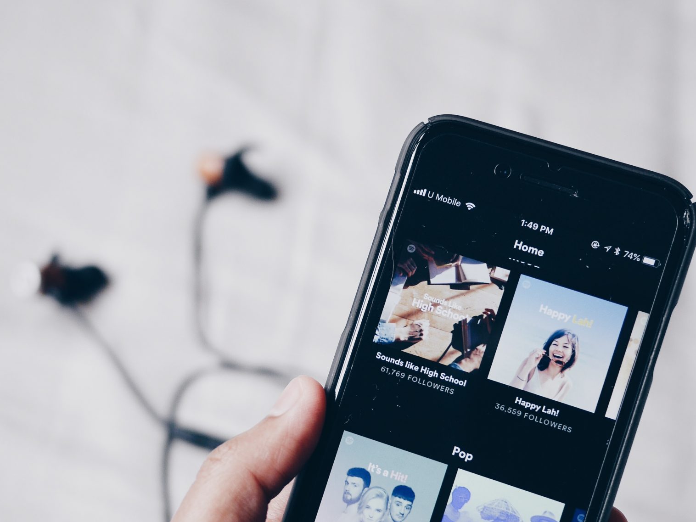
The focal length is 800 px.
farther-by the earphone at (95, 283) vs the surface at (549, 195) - 6 cm
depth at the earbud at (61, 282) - 24 cm
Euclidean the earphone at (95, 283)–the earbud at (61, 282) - 1 cm
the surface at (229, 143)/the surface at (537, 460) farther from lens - the surface at (229, 143)
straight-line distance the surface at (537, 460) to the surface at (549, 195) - 6 cm
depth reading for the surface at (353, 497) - 18 cm
